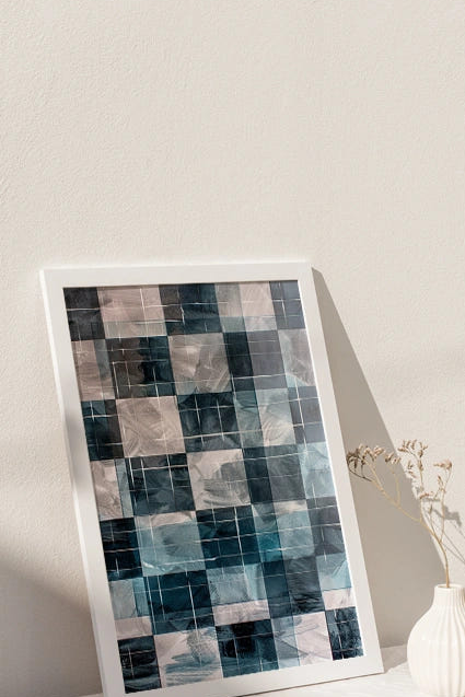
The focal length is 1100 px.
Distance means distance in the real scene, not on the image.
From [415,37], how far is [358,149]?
25cm

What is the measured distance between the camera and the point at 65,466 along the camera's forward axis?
1661 millimetres

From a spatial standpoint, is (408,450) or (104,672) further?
(408,450)

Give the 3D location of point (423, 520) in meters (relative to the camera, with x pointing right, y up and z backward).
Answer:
(0.33, -0.30, -1.93)

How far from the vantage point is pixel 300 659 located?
5.43ft

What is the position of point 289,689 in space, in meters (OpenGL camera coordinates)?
(0.08, -0.50, -1.63)

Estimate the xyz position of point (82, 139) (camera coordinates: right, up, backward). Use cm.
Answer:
(-23, 33, -169)

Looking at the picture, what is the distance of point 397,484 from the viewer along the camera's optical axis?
190 cm

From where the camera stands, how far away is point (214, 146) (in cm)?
179

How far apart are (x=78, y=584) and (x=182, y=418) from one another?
295 millimetres

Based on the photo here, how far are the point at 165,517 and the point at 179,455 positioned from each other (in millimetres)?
95

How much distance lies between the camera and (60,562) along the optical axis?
1646mm

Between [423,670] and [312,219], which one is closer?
[423,670]

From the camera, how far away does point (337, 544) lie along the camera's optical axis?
5.69 ft

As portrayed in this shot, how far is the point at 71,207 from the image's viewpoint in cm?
168

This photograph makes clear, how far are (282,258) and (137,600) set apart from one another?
614mm

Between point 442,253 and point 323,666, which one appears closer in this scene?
point 323,666

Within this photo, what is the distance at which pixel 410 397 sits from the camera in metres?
1.94

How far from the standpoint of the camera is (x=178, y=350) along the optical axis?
1.69 metres

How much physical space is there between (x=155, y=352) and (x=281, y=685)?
0.52 meters

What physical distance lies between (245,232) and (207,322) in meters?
0.18
